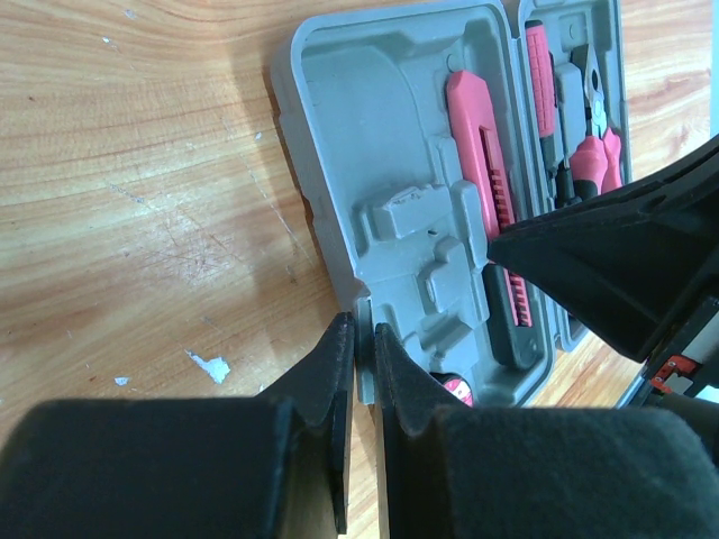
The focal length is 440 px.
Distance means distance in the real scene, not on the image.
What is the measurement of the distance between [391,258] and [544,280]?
0.241 ft

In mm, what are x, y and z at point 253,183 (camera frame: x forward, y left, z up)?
(150, 39, 31)

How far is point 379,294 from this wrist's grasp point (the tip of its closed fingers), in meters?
0.034

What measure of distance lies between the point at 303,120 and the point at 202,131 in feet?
0.106

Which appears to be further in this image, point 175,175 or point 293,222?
point 293,222

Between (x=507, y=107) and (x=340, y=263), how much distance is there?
11.8 centimetres

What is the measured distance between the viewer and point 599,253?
173 millimetres

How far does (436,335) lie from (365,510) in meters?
0.088

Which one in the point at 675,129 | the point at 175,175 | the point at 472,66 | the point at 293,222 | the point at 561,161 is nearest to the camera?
the point at 175,175

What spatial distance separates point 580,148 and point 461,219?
119 millimetres

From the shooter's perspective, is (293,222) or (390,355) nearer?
(390,355)

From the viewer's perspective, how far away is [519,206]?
0.222 m

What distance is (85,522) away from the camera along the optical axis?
0.029 m

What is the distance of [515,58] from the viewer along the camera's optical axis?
0.668 feet

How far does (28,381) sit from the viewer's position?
0.376 feet

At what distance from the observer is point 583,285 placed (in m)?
0.187

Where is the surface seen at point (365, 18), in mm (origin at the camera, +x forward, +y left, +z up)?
(146, 0, 86)

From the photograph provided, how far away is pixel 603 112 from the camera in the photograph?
27.5 cm

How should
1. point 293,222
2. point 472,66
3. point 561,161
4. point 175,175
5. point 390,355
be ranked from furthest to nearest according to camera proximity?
1. point 561,161
2. point 472,66
3. point 293,222
4. point 175,175
5. point 390,355

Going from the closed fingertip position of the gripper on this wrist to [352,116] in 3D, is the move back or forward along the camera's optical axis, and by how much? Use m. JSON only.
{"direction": "forward", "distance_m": 0.019}

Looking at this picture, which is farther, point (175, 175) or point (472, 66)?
point (472, 66)

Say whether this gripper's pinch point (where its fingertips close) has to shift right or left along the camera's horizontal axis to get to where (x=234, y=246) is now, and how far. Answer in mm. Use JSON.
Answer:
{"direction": "left", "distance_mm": 44}

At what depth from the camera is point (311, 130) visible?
0.446ft

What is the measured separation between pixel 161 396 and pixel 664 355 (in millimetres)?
174

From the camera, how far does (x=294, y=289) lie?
0.166 metres

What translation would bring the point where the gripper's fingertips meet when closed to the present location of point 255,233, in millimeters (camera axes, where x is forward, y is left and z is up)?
(4, 38, 33)

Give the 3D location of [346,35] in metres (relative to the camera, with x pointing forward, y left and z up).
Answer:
(0.145, 0.007, 0.079)
